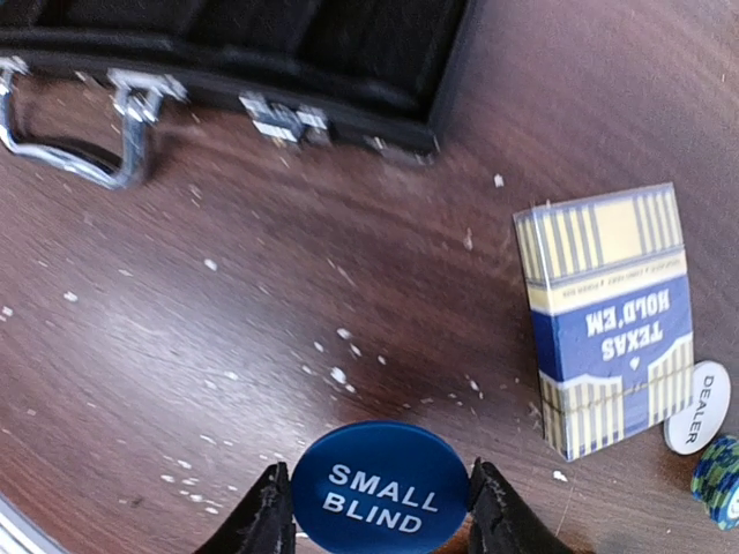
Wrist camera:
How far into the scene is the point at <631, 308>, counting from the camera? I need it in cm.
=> 11.7 cm.
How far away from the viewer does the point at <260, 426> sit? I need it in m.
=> 0.136 m.
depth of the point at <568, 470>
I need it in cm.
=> 13.9 cm.
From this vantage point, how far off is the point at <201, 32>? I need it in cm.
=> 11.2 cm.
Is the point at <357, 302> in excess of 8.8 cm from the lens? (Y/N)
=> Y.
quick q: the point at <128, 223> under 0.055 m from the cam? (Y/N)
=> N.
